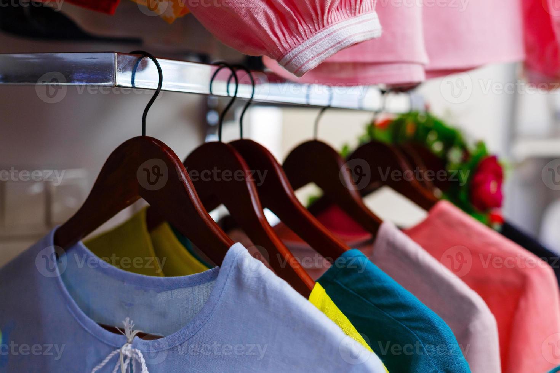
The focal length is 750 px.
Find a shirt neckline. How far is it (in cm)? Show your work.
Position in the image: (148, 282)
Opposite edges: (59, 292), (220, 295)
Size in the image = sqrt((220 - 59)^2 + (295 - 292)^2) = 161 px
Real size ≈ 18.6 cm
Distance = focal length * real size / size in the image = 750 * 18.6 / 161 = 86.6 cm
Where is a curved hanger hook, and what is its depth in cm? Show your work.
Position in the image: (159, 82)
Opposite edges: (144, 50), (144, 135)
Size in the image = 135 - 50 = 85 px
Real size ≈ 9.6 cm
Distance = focal length * real size / size in the image = 750 * 9.6 / 85 = 84.7 cm
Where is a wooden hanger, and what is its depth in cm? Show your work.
Position in the image: (151, 185)
Opposite edges: (97, 183), (231, 241)
Size in the image = sqrt((231 - 97)^2 + (241 - 183)^2) = 146 px
Real size ≈ 17.3 cm
Distance = focal length * real size / size in the image = 750 * 17.3 / 146 = 88.9 cm
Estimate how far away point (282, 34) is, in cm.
77.5
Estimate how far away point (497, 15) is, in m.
1.090
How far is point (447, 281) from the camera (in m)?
0.986
